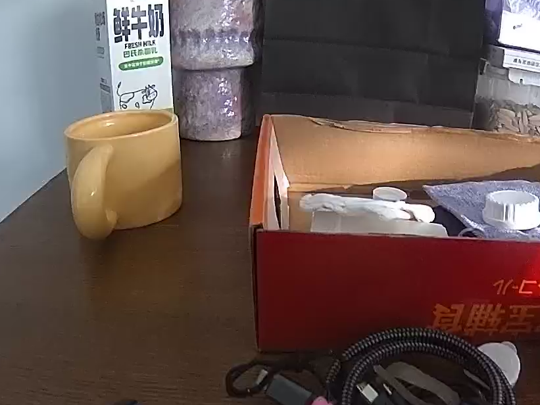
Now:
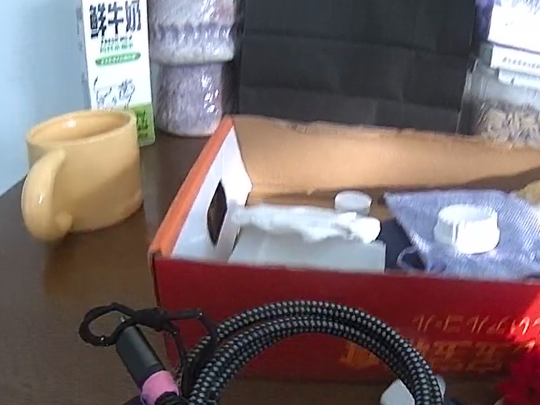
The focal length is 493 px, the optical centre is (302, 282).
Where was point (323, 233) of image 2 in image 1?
[391, 214]
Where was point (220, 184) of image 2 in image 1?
[275, 176]
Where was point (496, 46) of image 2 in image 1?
[506, 47]
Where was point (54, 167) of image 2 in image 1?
[104, 161]
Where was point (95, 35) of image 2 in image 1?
[119, 39]
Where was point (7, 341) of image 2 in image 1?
[70, 335]
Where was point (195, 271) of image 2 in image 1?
[298, 242]
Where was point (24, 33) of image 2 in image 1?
[30, 44]
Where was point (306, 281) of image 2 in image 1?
[405, 249]
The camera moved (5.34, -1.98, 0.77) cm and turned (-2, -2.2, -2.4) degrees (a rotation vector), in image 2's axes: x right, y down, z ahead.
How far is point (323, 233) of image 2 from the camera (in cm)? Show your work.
In image 1: (391, 214)
Lens distortion: small
Corrected for the turn = (391, 214) rotated by (2, 2.2, 2.4) degrees = (414, 200)
Parallax in x = 414 - 323 = 91 px
Pixels from centre = 414 - 302 = 112 px
Depth = (focal length * move right - pixels from centre * move ahead) / parallax = (493 * 5.34 - 112 * 0.77) / 91 = (2632.62 - 86.24) / 91 = 2546.38 / 91 = 28.0 cm
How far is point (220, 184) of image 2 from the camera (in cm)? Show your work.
In image 1: (275, 176)
Lens distortion: small
Corrected for the turn = (275, 176) rotated by (2, 2.2, 2.4) degrees = (299, 157)
Parallax in x = 299 - 220 = 79 px
Pixels from centre = 299 - 302 = -3 px
Depth = (focal length * move right - pixels from centre * move ahead) / parallax = (493 * 5.34 - (-3) * 0.77) / 79 = (2632.62 - (-2.31)) / 79 = 2634.93 / 79 = 33.4 cm
